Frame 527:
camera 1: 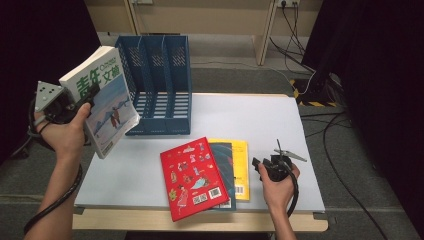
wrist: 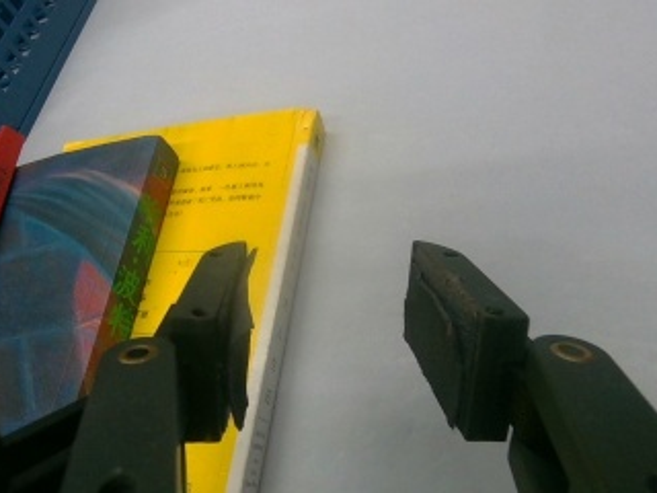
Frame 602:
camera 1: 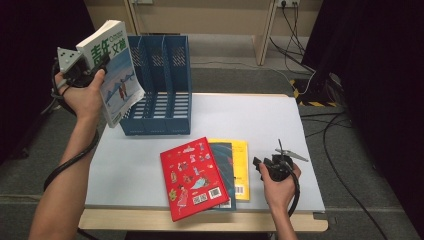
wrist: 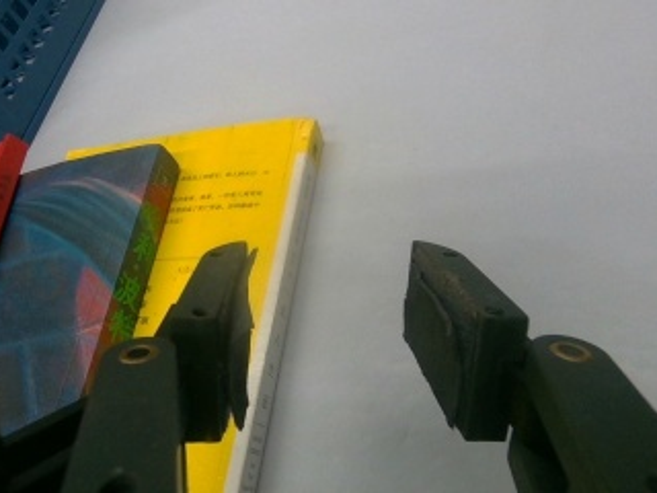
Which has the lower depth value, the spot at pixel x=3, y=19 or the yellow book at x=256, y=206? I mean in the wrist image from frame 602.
The yellow book at x=256, y=206

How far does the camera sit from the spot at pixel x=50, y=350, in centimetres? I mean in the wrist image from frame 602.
14.4 cm

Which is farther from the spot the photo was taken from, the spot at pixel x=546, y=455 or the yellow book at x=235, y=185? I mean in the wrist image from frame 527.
The yellow book at x=235, y=185

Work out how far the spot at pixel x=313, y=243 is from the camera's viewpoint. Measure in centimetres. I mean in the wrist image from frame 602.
17.7 cm

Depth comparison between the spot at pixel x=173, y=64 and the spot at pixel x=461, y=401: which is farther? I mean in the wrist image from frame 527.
The spot at pixel x=173, y=64

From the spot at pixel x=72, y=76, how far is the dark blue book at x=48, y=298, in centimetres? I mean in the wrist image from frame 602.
23.7 cm

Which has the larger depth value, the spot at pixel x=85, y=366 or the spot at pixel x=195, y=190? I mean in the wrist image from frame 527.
The spot at pixel x=195, y=190

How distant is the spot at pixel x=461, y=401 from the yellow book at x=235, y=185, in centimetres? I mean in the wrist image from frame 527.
12.8 cm

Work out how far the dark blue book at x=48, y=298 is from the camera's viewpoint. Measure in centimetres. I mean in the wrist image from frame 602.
15.7 cm

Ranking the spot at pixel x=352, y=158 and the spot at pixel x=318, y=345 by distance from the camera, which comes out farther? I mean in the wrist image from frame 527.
The spot at pixel x=352, y=158

